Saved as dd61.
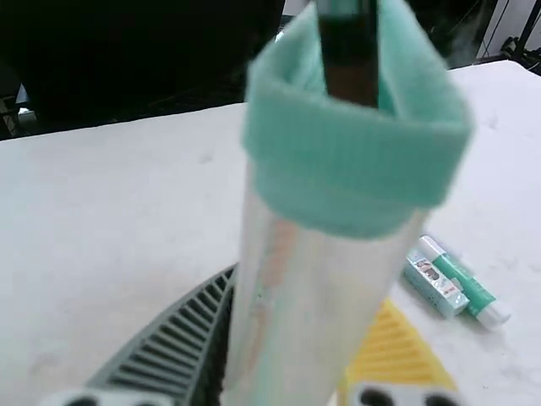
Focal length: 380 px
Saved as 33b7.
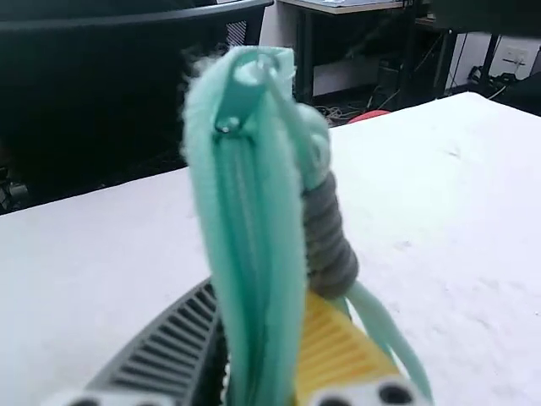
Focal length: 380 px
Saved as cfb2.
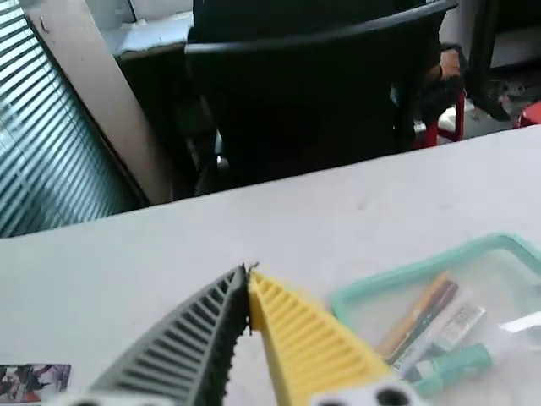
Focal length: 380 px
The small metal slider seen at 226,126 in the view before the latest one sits 5 inches from the camera.
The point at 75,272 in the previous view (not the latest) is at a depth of 14 inches.
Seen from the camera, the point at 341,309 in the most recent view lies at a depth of 15 inches.
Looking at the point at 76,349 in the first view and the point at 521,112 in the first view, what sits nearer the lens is the point at 76,349 in the first view.
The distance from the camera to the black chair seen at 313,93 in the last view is 28 inches.
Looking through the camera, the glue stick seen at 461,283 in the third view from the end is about 10 inches away.
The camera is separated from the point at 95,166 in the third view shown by 45 inches.
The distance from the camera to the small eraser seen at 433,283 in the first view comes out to 10 inches.
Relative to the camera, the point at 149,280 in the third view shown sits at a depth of 19 inches.
